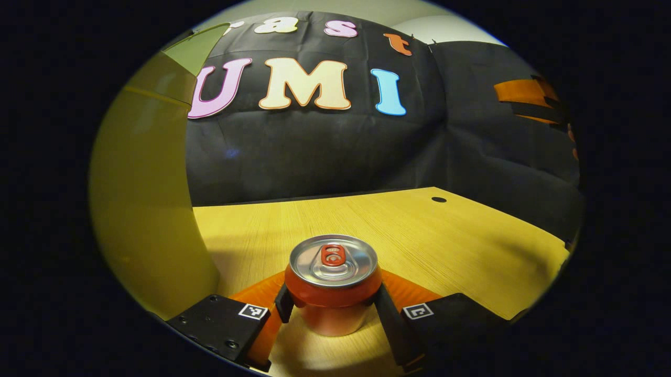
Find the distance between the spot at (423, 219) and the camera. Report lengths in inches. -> 13.5
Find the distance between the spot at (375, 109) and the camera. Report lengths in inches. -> 22.3
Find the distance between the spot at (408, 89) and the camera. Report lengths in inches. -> 22.4
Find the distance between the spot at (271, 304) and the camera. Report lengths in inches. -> 2.9
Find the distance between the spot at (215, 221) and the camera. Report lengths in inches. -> 12.5
